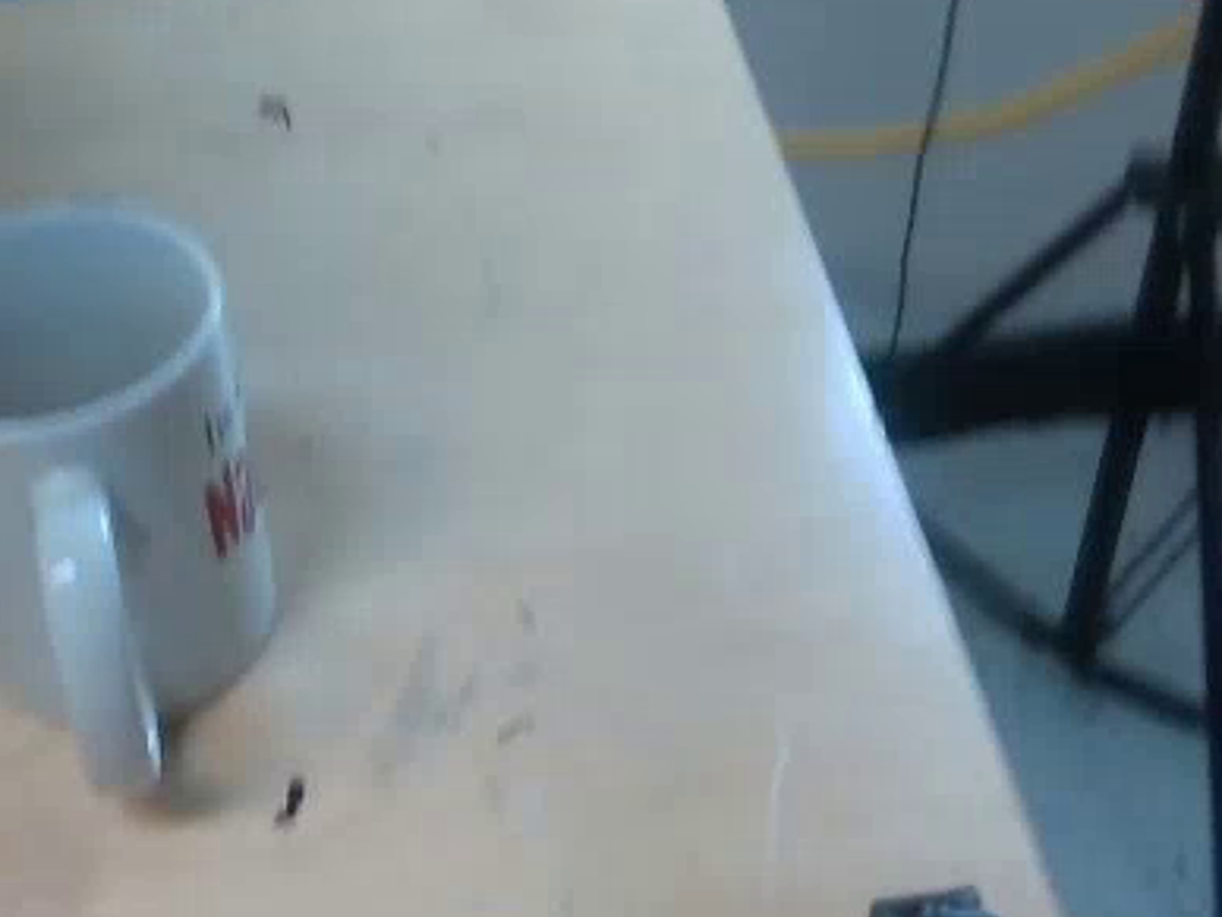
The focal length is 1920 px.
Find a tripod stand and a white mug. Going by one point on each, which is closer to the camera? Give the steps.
Tripod stand: at (1119, 458), depth ≈ 129.8 cm
White mug: at (80, 471), depth ≈ 40.9 cm
Depths: 40.9 < 129.8
Answer: white mug
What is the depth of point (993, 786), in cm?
43.3
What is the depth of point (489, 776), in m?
0.45
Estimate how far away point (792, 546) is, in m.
0.49
